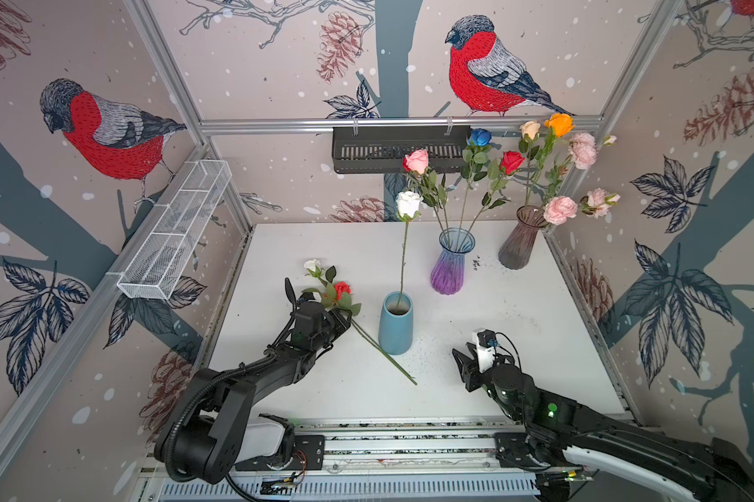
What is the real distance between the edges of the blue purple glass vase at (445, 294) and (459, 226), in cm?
24.1
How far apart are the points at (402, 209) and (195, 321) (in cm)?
74.2
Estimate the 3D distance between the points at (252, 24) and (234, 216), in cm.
65.7
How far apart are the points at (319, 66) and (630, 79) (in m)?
0.844
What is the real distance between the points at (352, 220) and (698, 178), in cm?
99.6
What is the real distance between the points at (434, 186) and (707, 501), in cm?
77.3
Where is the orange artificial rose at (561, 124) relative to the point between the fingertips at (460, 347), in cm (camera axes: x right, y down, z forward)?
30.1, -60.2, 7.5
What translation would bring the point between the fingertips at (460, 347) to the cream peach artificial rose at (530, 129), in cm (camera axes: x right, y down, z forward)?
22.3, -59.4, 9.0
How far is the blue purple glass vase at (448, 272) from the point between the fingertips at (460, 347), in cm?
33.8
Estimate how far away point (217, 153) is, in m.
1.043
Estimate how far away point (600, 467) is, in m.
0.591
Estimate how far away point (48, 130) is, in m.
0.556
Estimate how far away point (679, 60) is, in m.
0.724
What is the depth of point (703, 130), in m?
0.656
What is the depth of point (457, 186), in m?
1.150
